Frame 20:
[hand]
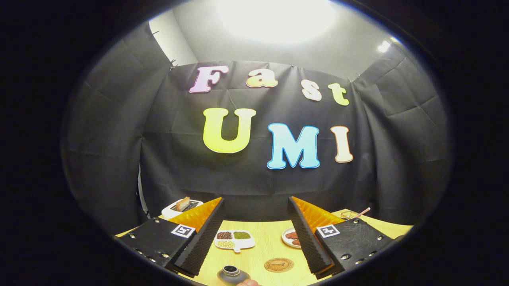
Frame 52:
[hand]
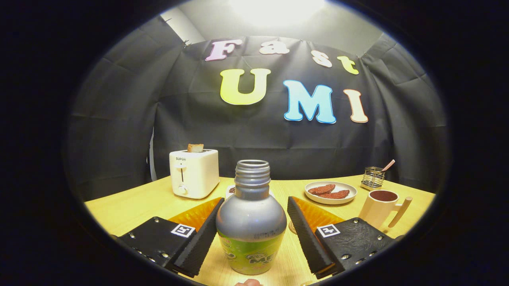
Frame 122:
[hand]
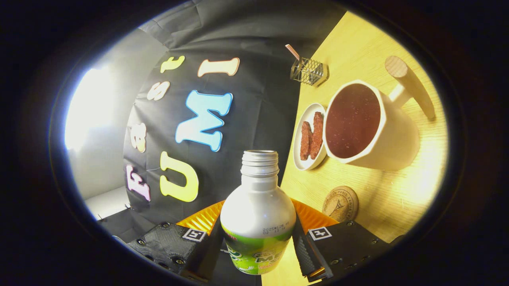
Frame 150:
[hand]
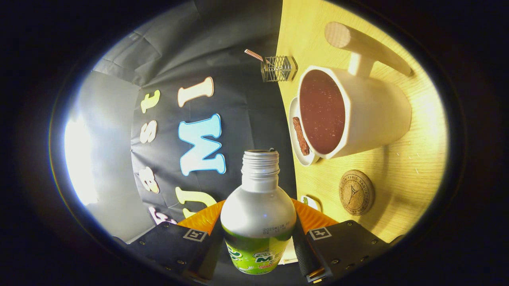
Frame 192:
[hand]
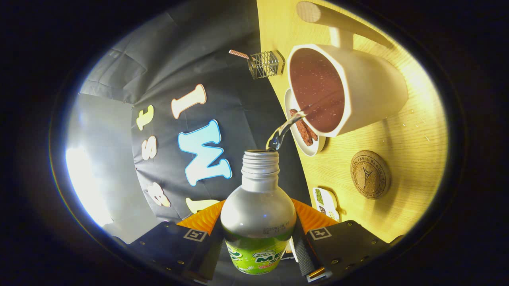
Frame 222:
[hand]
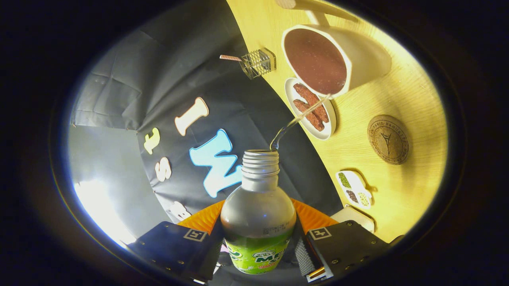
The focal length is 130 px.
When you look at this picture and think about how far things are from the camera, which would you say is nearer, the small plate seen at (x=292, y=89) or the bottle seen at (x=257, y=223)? bottle
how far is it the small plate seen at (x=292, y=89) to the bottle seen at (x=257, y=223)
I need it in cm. 38.3
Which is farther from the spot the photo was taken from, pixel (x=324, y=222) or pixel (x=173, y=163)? pixel (x=173, y=163)
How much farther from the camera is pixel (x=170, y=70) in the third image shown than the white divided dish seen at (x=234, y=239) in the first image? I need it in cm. 23.4
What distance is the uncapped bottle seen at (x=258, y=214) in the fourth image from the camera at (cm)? 8.3
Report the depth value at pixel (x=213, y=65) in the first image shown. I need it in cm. 84.6
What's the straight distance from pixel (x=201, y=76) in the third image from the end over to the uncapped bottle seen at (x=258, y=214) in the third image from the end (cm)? 90.8
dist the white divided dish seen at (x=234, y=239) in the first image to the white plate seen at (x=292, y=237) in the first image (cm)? 22.7
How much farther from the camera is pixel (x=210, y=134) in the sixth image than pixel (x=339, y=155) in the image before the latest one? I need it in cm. 45.2
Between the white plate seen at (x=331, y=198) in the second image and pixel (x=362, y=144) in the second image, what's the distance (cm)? 63.2
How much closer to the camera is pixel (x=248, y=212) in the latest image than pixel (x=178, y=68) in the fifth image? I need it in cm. 53.2
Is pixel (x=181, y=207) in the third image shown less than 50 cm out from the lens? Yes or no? No.
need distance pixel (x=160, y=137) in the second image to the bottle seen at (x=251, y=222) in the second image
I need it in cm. 89.1
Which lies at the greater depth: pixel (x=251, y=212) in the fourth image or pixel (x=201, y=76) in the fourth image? pixel (x=201, y=76) in the fourth image
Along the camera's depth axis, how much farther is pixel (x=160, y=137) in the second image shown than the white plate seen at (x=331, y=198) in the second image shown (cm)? 37.5
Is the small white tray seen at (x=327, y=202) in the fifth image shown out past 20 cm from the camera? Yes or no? Yes.
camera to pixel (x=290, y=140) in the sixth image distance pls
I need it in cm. 58.7
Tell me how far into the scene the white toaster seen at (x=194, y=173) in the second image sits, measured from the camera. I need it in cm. 34.4
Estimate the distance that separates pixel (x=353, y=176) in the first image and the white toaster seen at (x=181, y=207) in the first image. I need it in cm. 105.2
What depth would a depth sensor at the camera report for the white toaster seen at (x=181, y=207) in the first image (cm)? 37.7
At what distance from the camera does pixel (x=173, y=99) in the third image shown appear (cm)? 62.8
